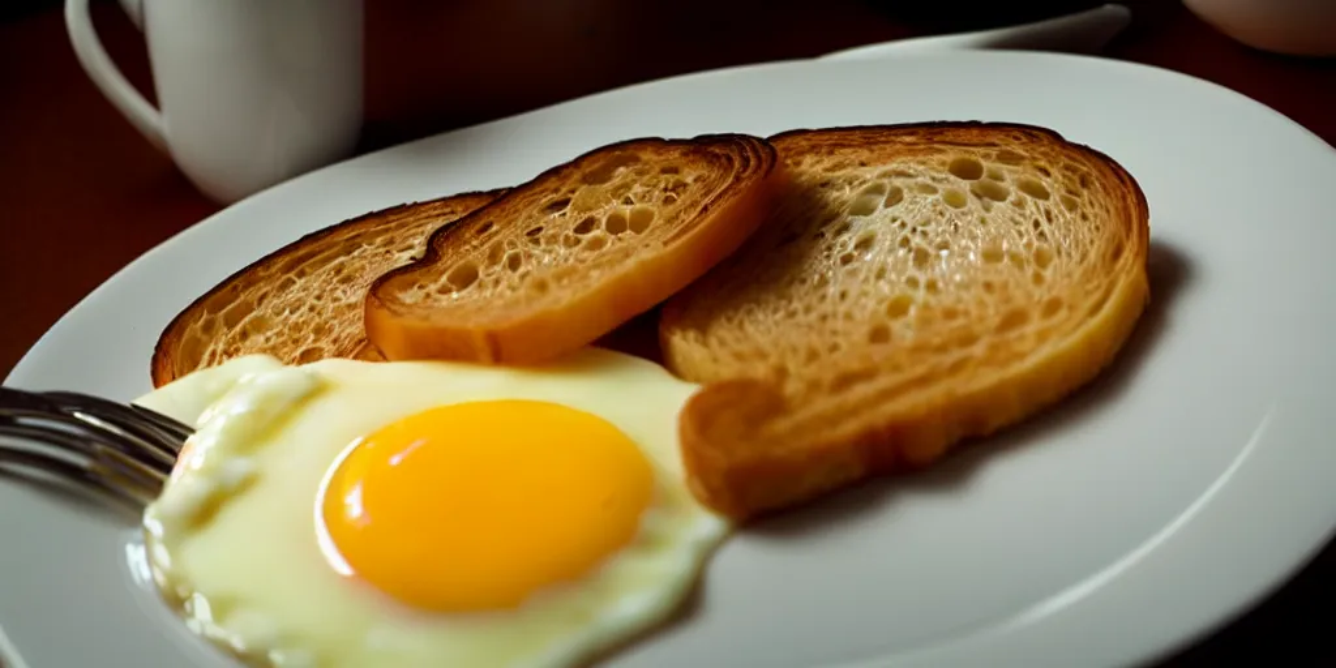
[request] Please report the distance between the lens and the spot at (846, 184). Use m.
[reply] About 0.288 m.
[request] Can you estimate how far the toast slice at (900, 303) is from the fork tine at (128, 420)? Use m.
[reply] About 0.107 m.
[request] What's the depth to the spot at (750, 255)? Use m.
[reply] About 0.281 m.
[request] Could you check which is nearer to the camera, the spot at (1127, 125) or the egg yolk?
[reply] The egg yolk.
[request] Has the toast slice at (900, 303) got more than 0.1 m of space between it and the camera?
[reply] Yes.
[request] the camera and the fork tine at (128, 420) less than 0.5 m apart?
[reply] Yes.
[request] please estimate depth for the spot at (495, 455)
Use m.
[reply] About 0.241 m.
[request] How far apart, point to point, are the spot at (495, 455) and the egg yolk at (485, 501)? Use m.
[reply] About 0.008 m.
